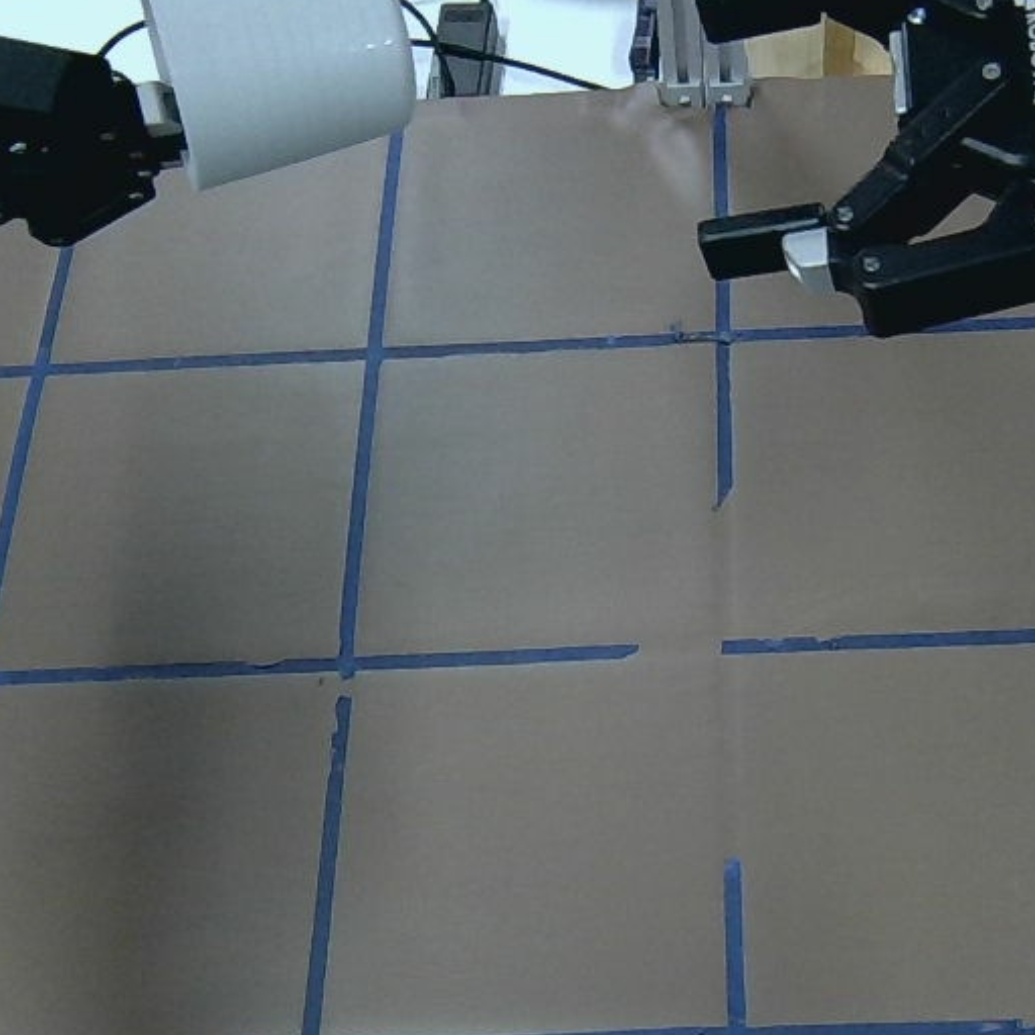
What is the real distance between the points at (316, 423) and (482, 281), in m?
0.158
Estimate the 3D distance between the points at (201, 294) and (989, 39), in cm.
77.0
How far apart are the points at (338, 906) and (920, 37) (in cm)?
59.2
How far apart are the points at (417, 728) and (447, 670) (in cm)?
4.3
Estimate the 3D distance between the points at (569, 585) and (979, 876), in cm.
31.4
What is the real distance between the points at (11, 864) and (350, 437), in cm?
34.6
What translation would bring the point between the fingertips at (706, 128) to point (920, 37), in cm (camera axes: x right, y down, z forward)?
6.3, -1.9, -2.1
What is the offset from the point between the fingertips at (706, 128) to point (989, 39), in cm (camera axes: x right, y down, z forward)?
8.2, -1.5, -2.9
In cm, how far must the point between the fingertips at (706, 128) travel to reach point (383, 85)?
13.8
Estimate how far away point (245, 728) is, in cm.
87.9
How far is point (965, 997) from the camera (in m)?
0.789
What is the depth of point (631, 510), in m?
0.928
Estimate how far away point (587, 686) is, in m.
0.879
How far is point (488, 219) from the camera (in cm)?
103.6
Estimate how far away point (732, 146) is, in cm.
104.7
